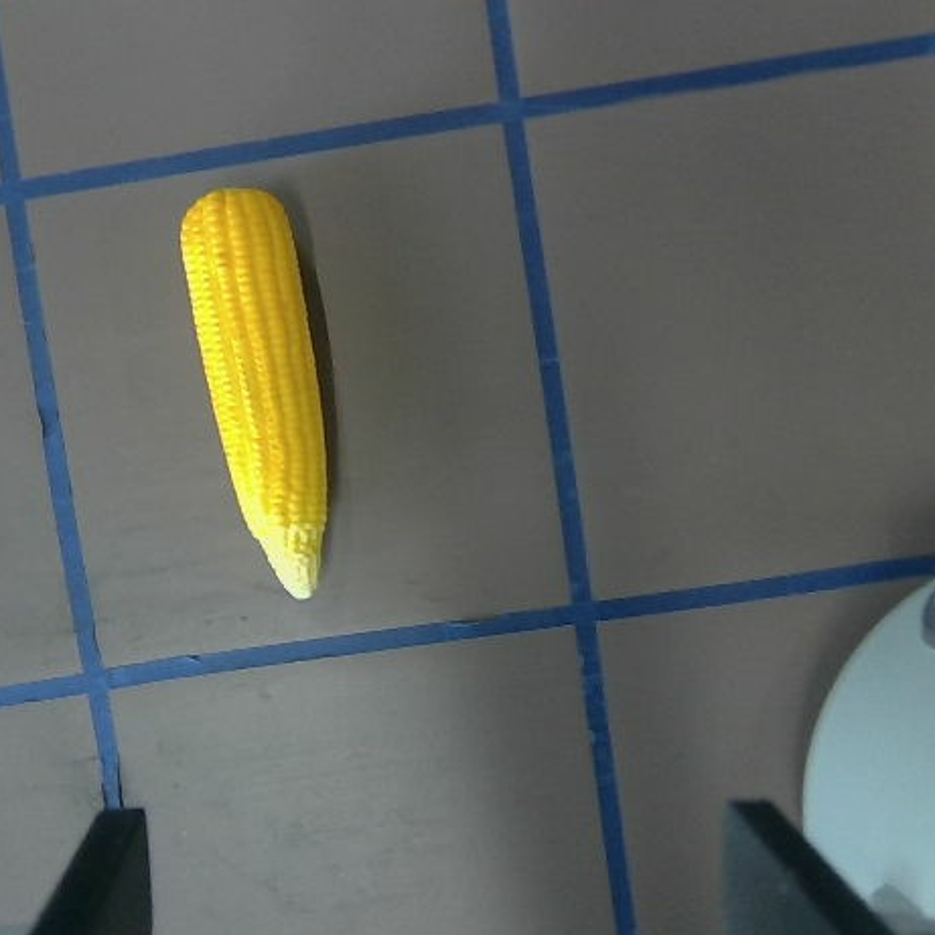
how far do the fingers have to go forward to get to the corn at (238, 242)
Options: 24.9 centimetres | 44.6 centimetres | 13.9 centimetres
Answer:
24.9 centimetres
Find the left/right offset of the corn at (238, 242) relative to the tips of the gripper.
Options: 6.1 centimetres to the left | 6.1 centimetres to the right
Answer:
6.1 centimetres to the left
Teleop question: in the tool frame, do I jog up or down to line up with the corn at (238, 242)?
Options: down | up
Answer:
up
